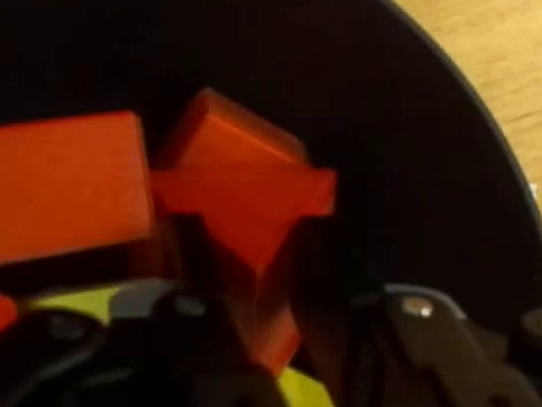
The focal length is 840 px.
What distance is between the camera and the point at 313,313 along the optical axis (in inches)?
6.51

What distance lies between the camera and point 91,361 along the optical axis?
0.381 ft

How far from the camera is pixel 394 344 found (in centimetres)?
13.2

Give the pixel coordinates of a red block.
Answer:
(241, 189)

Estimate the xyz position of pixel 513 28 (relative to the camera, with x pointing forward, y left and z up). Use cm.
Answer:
(24.2, -6.4, 4.7)

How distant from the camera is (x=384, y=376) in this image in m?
0.136

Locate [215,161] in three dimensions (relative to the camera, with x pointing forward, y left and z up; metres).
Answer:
(0.177, 0.012, 0.009)

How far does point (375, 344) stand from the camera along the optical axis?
13.9cm

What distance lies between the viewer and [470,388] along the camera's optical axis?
10.7 centimetres

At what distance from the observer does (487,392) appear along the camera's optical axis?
0.106 meters

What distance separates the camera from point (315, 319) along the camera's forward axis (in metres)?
0.166
